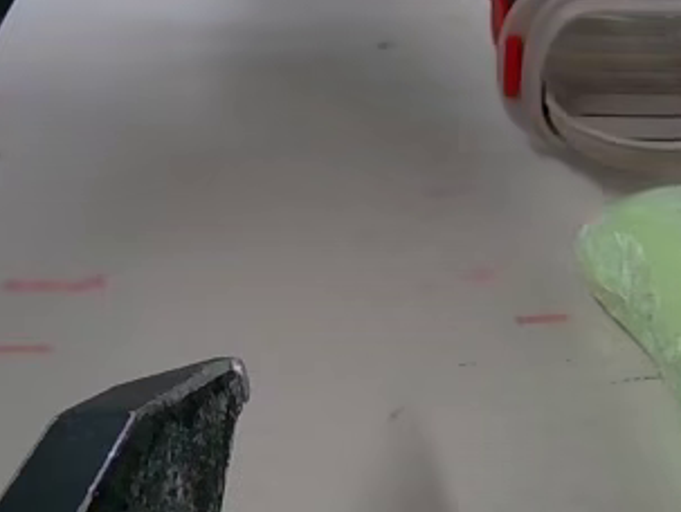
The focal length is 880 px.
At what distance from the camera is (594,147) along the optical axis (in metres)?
0.218

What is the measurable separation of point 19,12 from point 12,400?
0.206 metres

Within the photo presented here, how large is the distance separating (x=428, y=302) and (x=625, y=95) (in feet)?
0.302

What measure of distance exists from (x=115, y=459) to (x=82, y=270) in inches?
4.86

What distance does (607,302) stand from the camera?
175 mm

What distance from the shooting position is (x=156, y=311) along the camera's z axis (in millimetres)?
176

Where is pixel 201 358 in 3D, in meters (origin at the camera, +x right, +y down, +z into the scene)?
(-0.025, 0.019, 0.164)

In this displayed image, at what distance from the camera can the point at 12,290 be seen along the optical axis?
0.183 m

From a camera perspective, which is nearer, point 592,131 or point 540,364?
point 540,364

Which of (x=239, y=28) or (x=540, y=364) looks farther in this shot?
(x=239, y=28)

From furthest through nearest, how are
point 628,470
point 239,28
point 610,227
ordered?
1. point 239,28
2. point 610,227
3. point 628,470

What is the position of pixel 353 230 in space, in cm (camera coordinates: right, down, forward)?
(0.3, -0.6, 20.1)

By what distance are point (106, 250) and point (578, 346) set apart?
3.99 inches

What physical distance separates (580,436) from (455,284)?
0.162ft

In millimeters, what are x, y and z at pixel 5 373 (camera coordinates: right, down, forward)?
(-58, 21, 162)

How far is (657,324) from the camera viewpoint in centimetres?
15.8

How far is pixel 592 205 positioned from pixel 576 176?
15 mm

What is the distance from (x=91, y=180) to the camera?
0.221 m

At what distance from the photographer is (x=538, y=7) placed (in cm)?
20.4

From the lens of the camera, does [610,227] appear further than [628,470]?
Yes

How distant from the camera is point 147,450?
0.252ft

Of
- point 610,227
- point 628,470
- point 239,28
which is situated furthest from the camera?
point 239,28

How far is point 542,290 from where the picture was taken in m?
0.182
